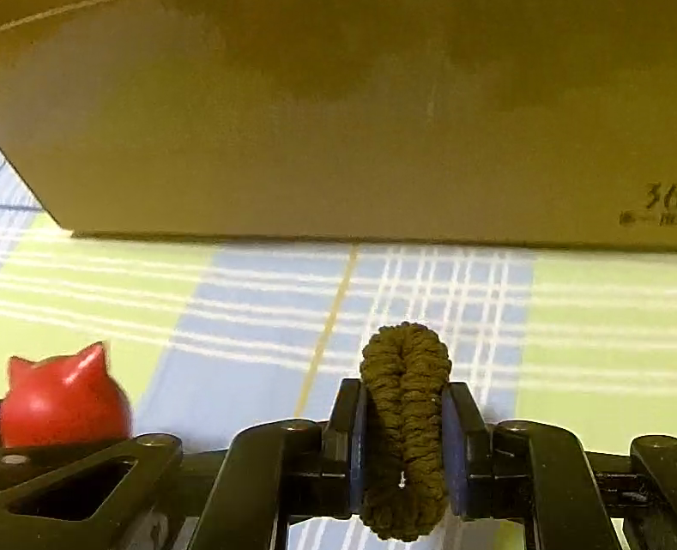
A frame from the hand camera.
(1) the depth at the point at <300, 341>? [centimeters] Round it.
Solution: 25 centimeters
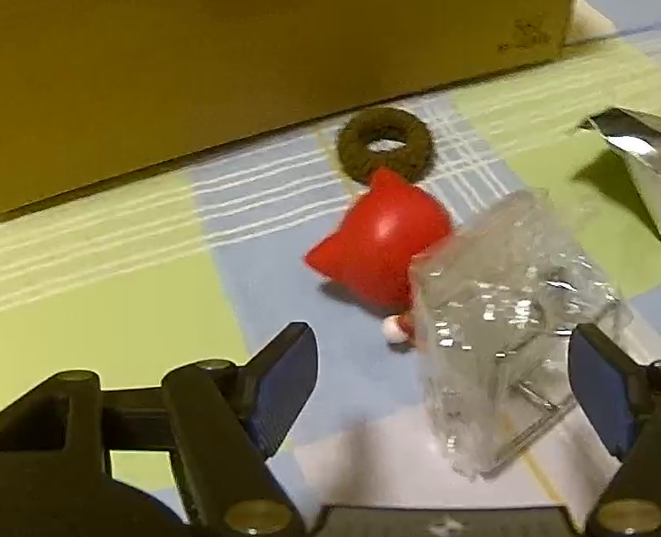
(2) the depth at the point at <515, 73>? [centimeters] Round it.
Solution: 34 centimeters
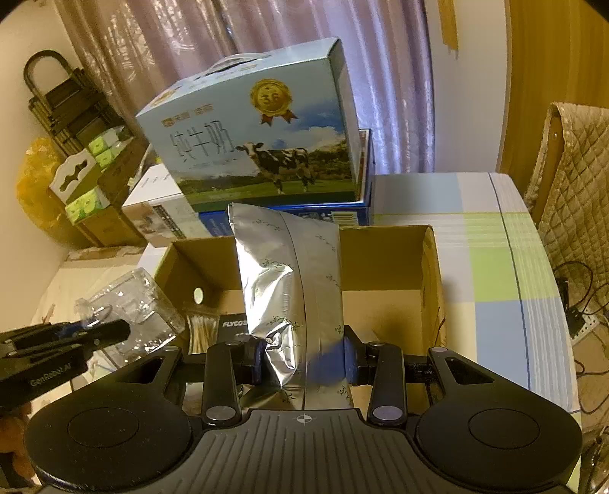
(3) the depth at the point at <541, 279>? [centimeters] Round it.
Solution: 32 centimeters
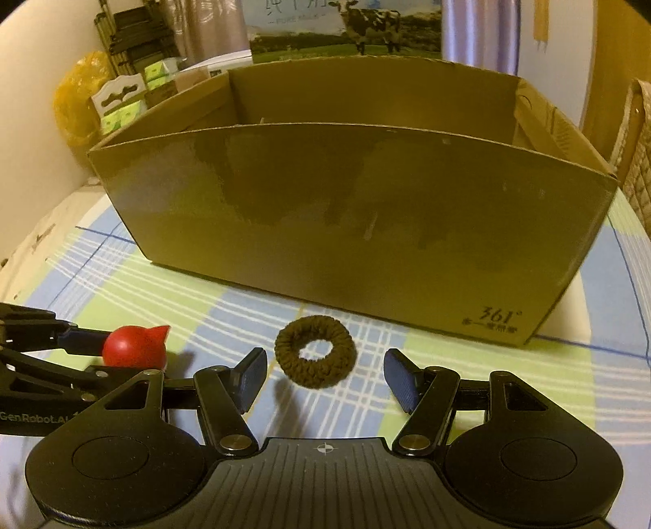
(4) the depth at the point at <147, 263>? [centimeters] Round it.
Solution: 27 centimeters
